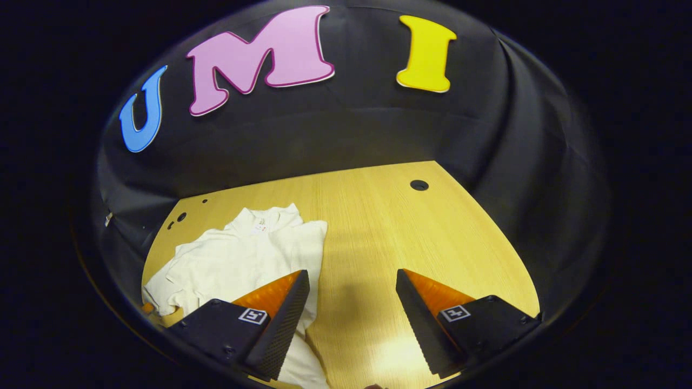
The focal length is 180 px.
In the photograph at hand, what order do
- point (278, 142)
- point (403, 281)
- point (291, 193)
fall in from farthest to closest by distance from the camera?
point (291, 193)
point (278, 142)
point (403, 281)

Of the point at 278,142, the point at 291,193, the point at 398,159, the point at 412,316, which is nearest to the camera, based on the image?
the point at 412,316

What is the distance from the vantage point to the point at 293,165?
494 mm

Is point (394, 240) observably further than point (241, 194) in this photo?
No

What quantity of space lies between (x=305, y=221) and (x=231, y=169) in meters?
0.320

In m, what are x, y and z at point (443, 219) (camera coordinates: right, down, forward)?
(0.224, 0.054, 0.360)

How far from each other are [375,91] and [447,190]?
1.188 feet

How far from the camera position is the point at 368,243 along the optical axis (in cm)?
33.0

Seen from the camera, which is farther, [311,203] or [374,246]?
[311,203]

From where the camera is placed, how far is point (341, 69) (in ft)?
0.921

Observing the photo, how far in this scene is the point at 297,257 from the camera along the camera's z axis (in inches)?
11.34

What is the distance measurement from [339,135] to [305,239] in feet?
1.017

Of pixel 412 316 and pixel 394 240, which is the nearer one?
pixel 412 316

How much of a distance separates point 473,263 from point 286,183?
553mm

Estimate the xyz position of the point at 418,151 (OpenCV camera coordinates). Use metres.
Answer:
(0.237, -0.182, 0.520)

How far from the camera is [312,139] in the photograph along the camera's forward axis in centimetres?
43.1

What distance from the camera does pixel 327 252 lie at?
1.055 feet

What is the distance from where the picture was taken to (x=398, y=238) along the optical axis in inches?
13.17

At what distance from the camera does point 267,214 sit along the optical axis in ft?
1.351

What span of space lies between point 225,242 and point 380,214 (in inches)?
15.13

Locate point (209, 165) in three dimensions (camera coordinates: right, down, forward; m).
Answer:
(-0.433, -0.121, 0.409)

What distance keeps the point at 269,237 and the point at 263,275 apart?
10.1 centimetres

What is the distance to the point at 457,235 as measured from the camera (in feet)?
1.044
